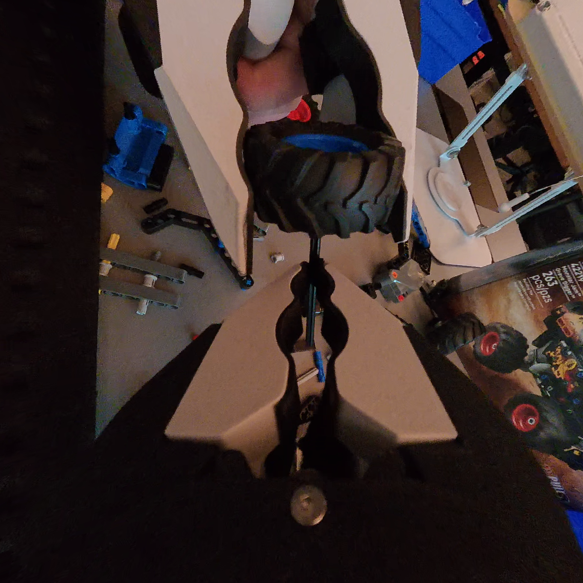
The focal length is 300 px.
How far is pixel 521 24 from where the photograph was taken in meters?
0.311

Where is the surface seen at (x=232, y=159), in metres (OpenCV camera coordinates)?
(-0.018, -0.041, 0.096)

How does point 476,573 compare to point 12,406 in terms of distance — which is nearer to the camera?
point 476,573

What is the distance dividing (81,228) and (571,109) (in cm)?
41.7

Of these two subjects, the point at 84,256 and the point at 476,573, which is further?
the point at 84,256

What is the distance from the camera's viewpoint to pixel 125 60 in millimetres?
238

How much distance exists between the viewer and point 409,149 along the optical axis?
11.3cm

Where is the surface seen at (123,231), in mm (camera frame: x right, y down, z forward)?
(-103, -37, 197)

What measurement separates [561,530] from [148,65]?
0.167m

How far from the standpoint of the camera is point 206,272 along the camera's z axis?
0.216 meters

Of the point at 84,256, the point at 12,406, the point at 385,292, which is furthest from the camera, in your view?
the point at 385,292

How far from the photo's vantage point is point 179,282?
20.3cm

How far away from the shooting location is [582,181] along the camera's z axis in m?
0.273

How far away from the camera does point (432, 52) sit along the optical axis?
49.3 cm

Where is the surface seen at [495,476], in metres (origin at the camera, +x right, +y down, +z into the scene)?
(0.039, 0.035, 0.054)

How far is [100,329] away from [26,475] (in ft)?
0.231

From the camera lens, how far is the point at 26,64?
0.586 feet

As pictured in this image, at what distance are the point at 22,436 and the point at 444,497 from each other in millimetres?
159

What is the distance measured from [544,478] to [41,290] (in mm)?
192

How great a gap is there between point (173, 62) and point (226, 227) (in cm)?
4.7

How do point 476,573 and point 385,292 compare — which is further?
point 385,292

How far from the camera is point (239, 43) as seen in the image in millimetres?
103

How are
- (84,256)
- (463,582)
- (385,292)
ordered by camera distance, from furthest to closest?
(385,292)
(84,256)
(463,582)
